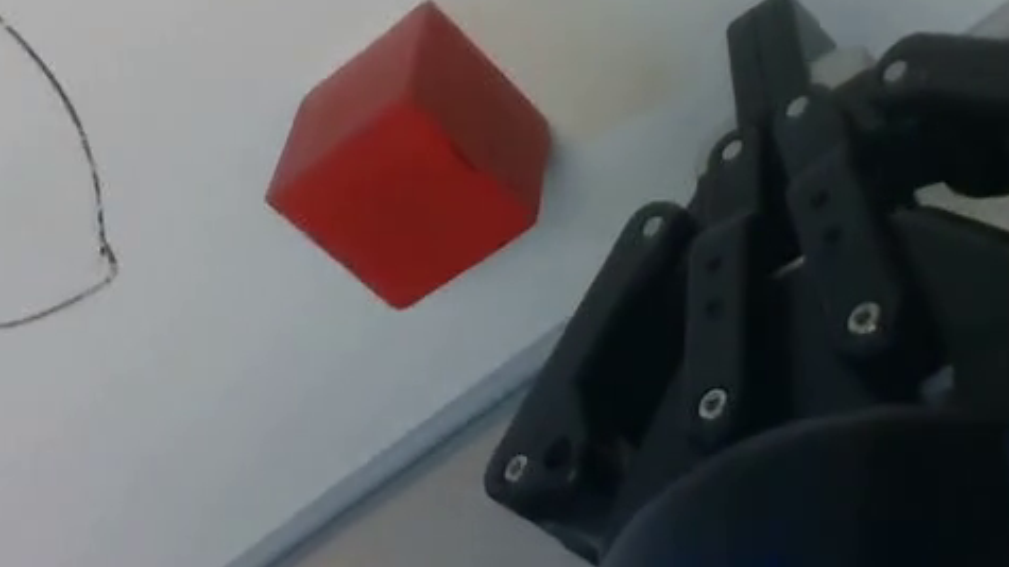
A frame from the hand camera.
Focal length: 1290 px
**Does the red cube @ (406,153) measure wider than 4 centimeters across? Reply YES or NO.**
YES.

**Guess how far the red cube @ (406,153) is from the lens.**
Approx. 30.9 centimeters.

